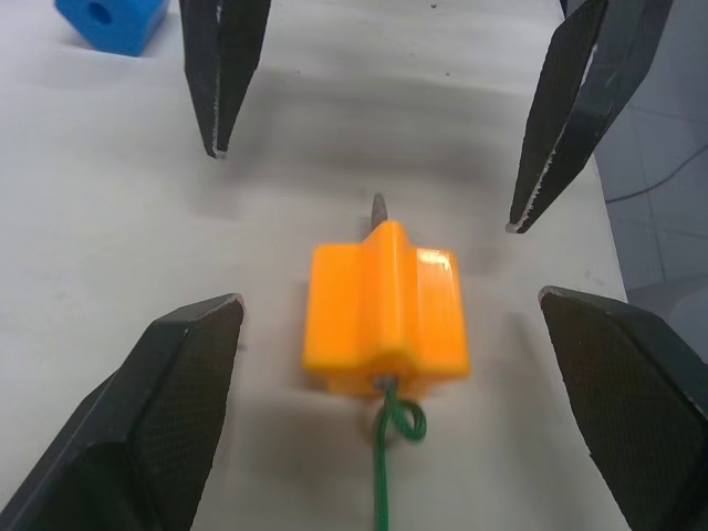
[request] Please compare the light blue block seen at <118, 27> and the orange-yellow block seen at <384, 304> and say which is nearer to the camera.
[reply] orange-yellow block
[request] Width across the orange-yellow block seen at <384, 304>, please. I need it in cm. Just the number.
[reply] 3.1
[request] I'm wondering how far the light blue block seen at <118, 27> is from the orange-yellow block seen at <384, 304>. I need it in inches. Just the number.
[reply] 5.6
